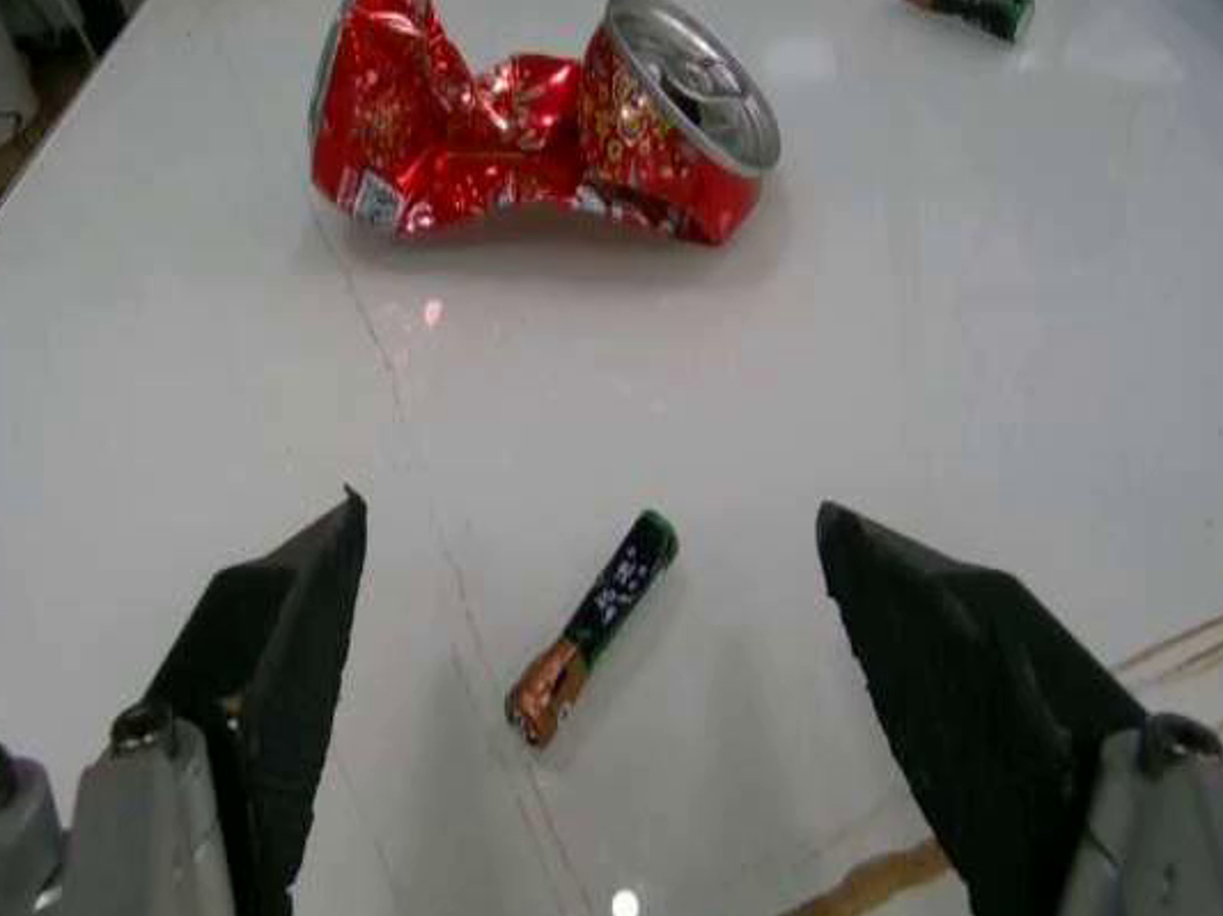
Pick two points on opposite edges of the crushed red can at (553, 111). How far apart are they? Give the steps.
Physical span ≈ 12.4 cm
Endpoints: (313, 106), (772, 116)
Span in pixels = √((772 - 313)² + (116 - 106)²) = 459 px
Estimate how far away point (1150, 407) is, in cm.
15.5
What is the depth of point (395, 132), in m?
0.21
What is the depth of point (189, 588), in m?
0.17
